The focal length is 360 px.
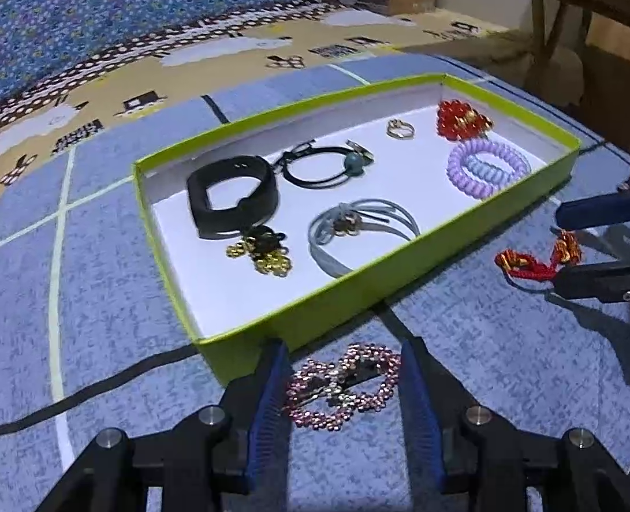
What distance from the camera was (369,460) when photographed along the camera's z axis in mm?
109

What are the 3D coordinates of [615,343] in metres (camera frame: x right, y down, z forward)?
(0.147, 0.044, 0.125)

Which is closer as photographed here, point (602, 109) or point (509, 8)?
point (602, 109)

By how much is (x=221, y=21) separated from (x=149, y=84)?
646 millimetres

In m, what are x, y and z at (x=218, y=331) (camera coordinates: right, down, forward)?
(-0.043, 0.033, 0.150)

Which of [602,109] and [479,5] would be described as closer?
[602,109]

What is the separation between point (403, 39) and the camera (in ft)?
2.538

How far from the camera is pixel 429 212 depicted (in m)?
0.195

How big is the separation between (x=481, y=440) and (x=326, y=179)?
177 millimetres

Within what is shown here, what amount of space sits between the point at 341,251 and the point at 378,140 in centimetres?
12.0

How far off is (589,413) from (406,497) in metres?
0.086

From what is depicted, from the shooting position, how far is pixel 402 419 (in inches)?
4.66

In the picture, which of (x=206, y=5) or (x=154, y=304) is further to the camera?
(x=206, y=5)

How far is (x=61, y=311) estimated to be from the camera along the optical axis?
16.0 cm

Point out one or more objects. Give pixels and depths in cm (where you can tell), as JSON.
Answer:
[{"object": "pink beaded bow clip", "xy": [343, 387], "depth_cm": 12.7}, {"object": "black wristband", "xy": [230, 197]}, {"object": "grey hair tie", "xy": [360, 225]}, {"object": "blue patterned cloth", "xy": [493, 378], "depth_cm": 12.4}, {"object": "shallow lime-green cardboard tray", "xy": [433, 251], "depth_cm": 14.9}]

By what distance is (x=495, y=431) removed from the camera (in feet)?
0.216

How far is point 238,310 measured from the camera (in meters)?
0.157

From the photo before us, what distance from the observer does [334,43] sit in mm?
739
